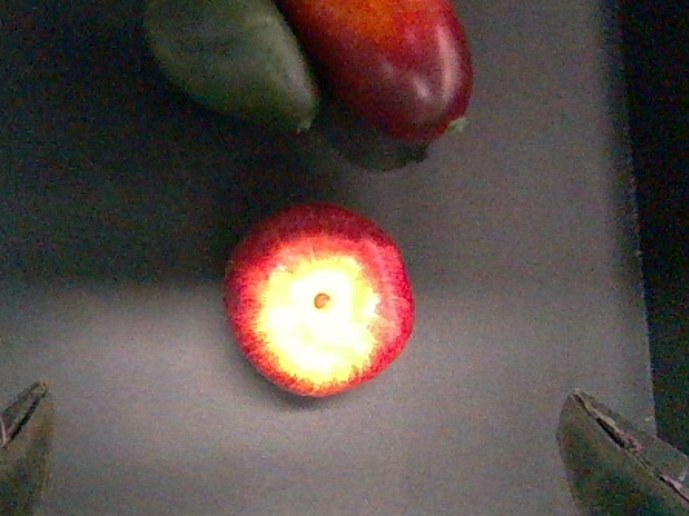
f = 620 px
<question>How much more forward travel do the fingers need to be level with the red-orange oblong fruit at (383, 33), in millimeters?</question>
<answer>~209 millimeters.</answer>
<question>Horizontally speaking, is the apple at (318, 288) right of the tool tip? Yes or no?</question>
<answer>Yes.</answer>
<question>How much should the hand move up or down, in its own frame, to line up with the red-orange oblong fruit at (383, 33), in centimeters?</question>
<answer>Up: 2.6 centimeters.</answer>
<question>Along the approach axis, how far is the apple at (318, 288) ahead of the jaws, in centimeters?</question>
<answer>~12.3 centimeters.</answer>
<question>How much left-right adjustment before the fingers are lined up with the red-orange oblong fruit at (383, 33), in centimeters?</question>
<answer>Right: 4.8 centimeters.</answer>
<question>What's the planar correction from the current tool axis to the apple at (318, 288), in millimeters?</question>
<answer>Right: 16 millimeters / down: 52 millimeters.</answer>
